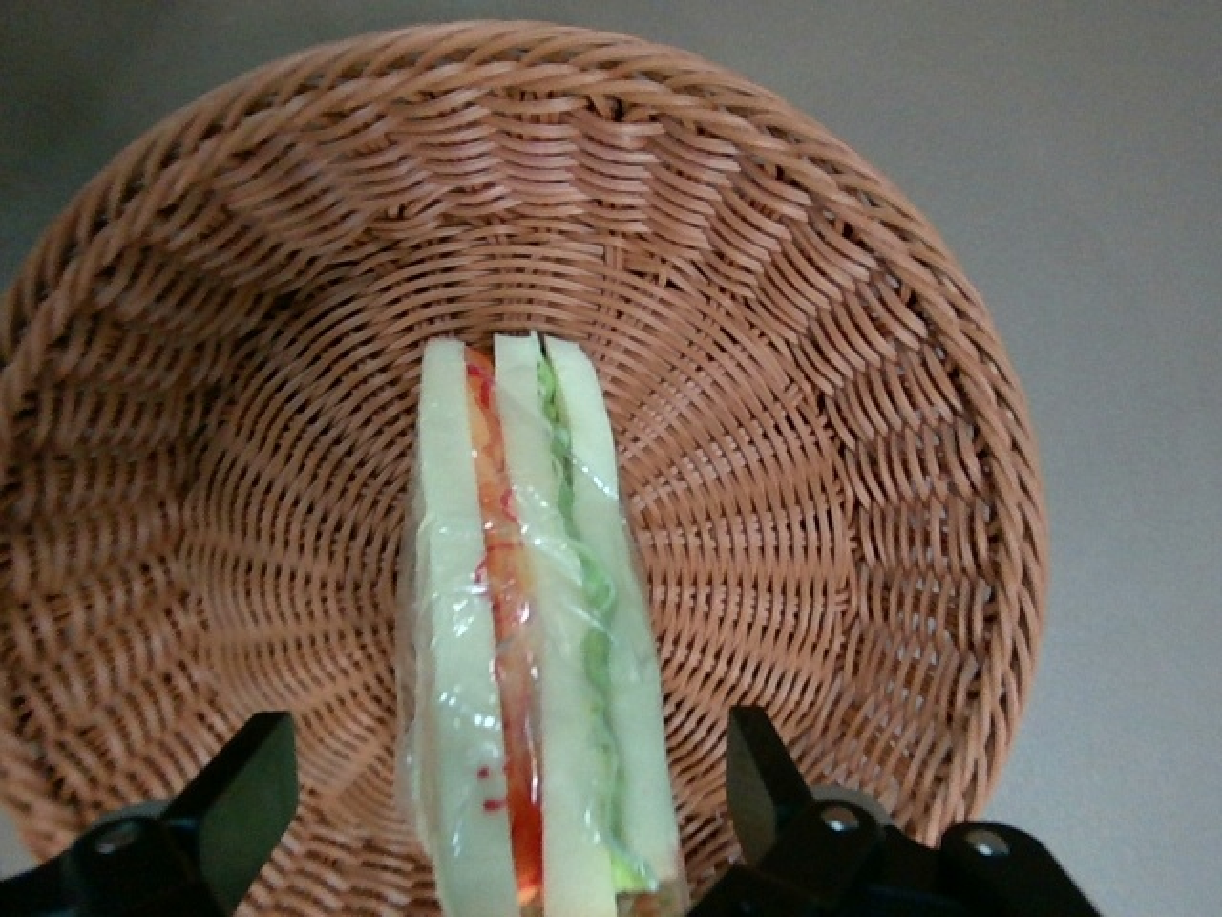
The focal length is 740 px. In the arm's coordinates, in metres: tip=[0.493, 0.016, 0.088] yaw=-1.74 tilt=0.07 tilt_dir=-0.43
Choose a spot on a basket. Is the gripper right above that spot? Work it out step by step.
Basket: at (842, 480)
Going straight down, the gripper lands at: (562, 694)
Error right in the image ≈ 0.087 m
Error up in the image ≈ 0.040 m
Image right, in the arm's axes = (cos(yaw), sin(yaw)) = (cos(-1.74), sin(-1.74)) = (-0.168, -0.986)
Image up, in the arm's axes = (-sin(yaw), cos(yaw)) = (0.986, -0.168)
Move = error right × image right + error up × image up = 0.087 × (-0.168, -0.986) + 0.040 × (0.986, -0.168) = (0.025, -0.093) m
Goal = tip + move = (0.493, 0.016) + (0.025, -0.093) = (0.518, -0.077) m
Length of the move = √(0.025² + (-0.093)²) = 0.096 m
Lined up (within 0.02 m)? 0.096 ≥ 0.02, so no
